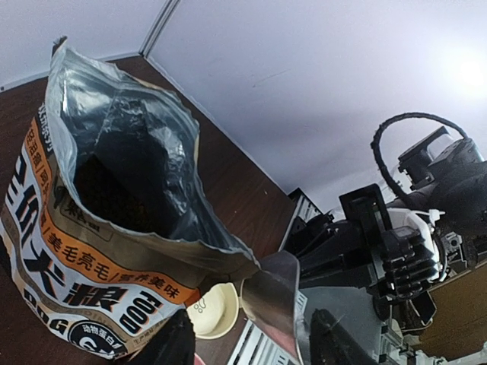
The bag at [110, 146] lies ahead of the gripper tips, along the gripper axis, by 0.143 m.
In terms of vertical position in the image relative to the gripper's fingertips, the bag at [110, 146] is further up.
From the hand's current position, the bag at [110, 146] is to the left.
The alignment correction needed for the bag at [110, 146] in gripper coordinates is 0.130 m to the left and 0.037 m up.
